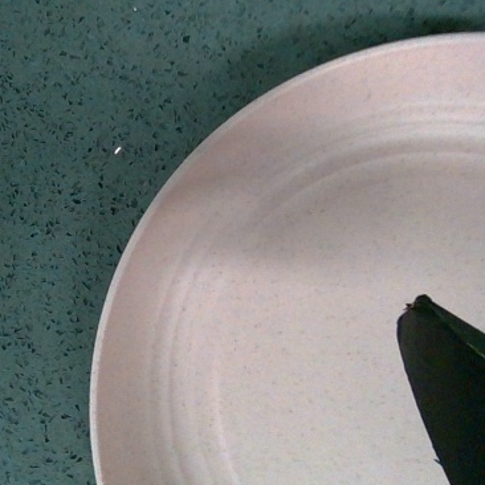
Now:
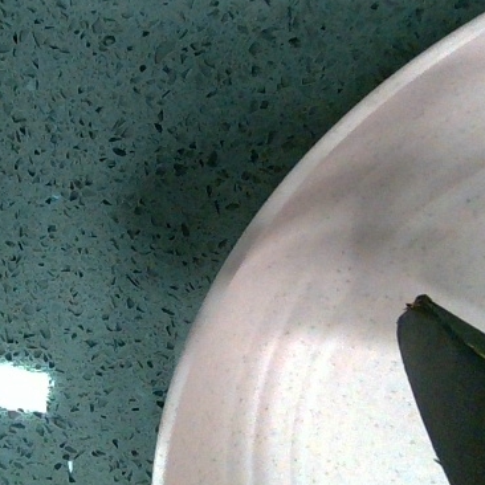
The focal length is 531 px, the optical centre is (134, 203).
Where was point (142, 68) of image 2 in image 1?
[89, 149]
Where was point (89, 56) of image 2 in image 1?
[57, 144]
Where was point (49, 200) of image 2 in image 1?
[33, 235]
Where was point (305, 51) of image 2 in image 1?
[187, 133]
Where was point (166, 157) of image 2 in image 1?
[105, 203]
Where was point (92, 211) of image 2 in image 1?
[59, 240]
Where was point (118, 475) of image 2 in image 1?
[80, 433]
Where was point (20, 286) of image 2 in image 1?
[13, 295]
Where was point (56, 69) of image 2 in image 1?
[37, 153]
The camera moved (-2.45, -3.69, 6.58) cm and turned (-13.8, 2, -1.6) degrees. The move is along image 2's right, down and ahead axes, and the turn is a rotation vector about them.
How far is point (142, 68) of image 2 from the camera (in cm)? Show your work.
In image 1: (89, 149)
Lens distortion: small
Without the rotation = (89, 149) rotated by (13.8, -2, 1.6) degrees = (71, 12)
Shift in x = 71 - 142 = -71 px
Pixels from centre = 71 - 134 = -63 px
Depth = (focal length × move right - pixels from centre × move ahead) / shift = (531 × (-2.45) - (-63) × 6.58) / (-71) = (-1300.95 - (-414.54)) / (-71) = -886.41 / (-71) = 12.5 cm
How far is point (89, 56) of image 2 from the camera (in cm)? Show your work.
In image 1: (57, 144)
Lens distortion: small
Without the rotation = (57, 144) rotated by (13.8, -2, 1.6) degrees = (36, 5)
Shift in x = 36 - 89 = -53 px
Pixels from centre = 36 - 134 = -98 px
Depth = (focal length × move right - pixels from centre × move ahead) / shift = (531 × (-2.45) - (-98) × 6.58) / (-53) = (-1300.95 - (-644.84)) / (-53) = -656.11 / (-53) = 12.4 cm
